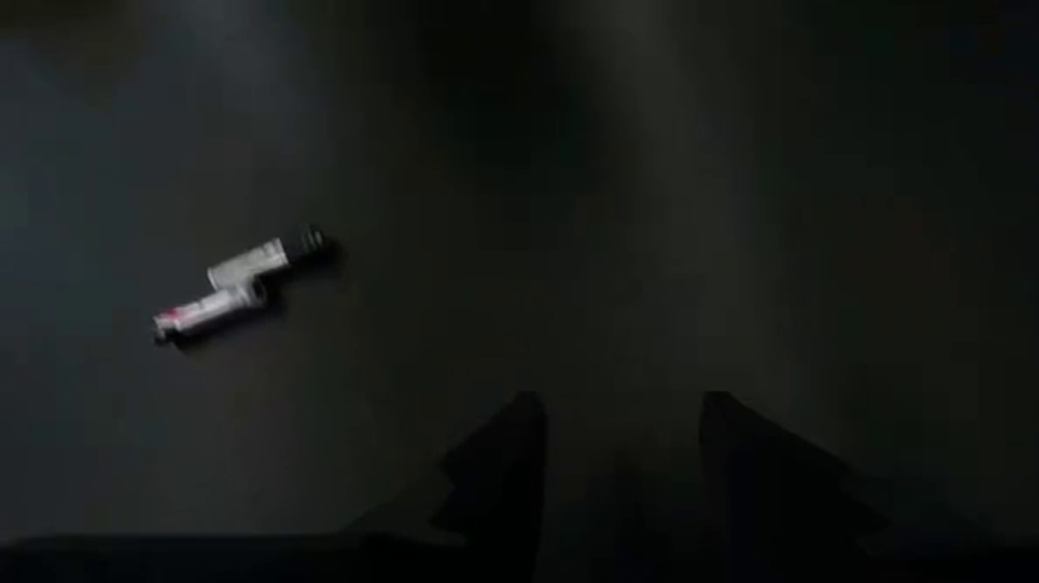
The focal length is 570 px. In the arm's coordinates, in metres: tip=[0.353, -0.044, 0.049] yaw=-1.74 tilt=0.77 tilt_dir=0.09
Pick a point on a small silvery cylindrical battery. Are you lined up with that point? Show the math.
Small silvery cylindrical battery: pixel (282, 252)
Going straight down, the gripper lands at: (644, 455)
Offset right in the picture ~ -0.119 m
Offset up in the picture ~ 0.072 m
Picture right, in the arm's axes = (cos(yaw), sin(yaw)) = (cos(-1.74), sin(-1.74)) = (-0.168, -0.986)
Picture up, in the arm's axes = (-sin(yaw), cos(yaw)) = (0.986, -0.168)
Move = offset right * picture right + offset up * picture up = -0.119 * (-0.168, -0.986) + 0.072 * (0.986, -0.168) = (0.091, 0.105) m
New position = tip + move = (0.353, -0.044) + (0.091, 0.105) = (0.444, 0.061) m
Distance to move = sqrt(0.091**2 + 0.105**2) = 0.139 m
Lined up (within 0.02 m)? 0.139 >= 0.02, so no
